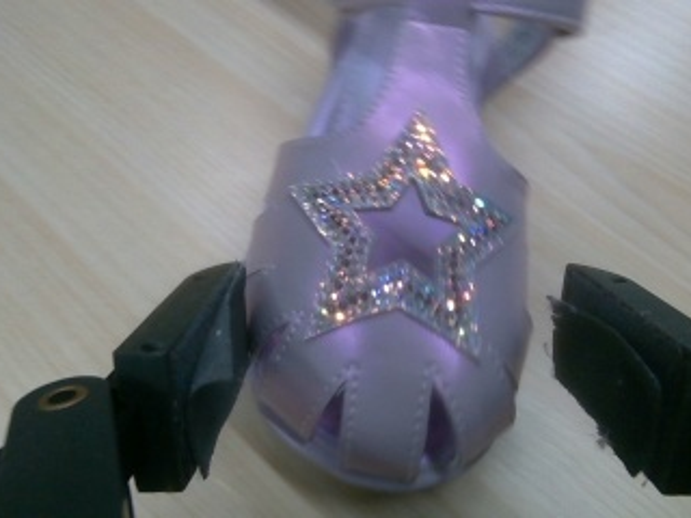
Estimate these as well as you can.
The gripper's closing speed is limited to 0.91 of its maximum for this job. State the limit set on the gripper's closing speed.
The closing speed is limited to 0.91 of the gripper's maximum.
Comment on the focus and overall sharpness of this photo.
The photo is soft and slightly blurry, especially toward the top.
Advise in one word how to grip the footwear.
Gently
Range to the surface at x=551, y=191?
15.7 centimetres.
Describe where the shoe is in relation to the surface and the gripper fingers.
The shoe is on a pale wood-grain surface, between the two black gripper fingers.
How far from the camera would you say the surface at x=627, y=428 is?
7.4 centimetres.
Identify whichever of the surface at x=575, y=113 and the glittery star @ x=396, y=288 lies farther from the camera.
The surface at x=575, y=113.
Distance between the glittery star @ x=396, y=288 and the surface at x=575, y=113 please
13.2 centimetres.
